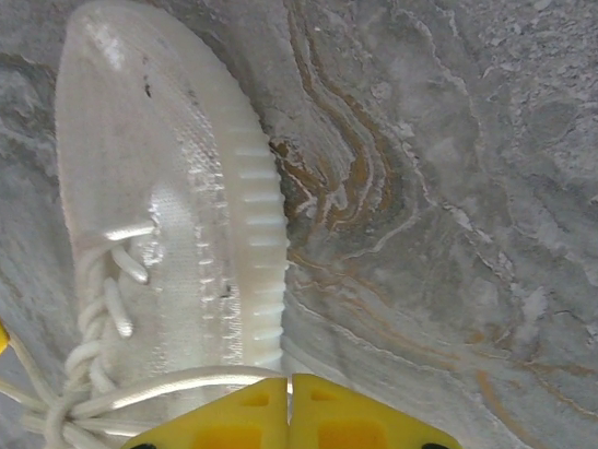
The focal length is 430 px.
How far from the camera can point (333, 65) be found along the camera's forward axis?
0.151m

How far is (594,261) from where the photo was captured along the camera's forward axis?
118 millimetres

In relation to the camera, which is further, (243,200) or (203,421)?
(243,200)

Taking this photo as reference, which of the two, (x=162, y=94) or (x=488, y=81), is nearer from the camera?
(x=488, y=81)

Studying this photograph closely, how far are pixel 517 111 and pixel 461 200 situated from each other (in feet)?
0.096

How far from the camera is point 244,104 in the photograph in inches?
6.17

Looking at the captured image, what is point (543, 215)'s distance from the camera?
123 mm

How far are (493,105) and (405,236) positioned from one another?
0.047m

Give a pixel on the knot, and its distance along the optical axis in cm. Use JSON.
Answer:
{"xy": [65, 416], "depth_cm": 12.5}

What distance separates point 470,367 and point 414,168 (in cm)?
6.5

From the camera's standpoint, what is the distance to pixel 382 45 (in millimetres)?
143

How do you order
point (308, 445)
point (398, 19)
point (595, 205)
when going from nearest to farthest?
point (308, 445), point (595, 205), point (398, 19)

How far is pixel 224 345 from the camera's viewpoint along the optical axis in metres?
0.141

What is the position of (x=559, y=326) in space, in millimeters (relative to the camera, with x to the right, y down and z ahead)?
(74, 29, 122)

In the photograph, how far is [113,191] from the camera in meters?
0.162

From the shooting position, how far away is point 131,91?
15.9cm

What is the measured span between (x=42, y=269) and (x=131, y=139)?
0.413 feet

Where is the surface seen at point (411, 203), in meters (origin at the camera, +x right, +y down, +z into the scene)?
(0.036, -0.007, 0.140)
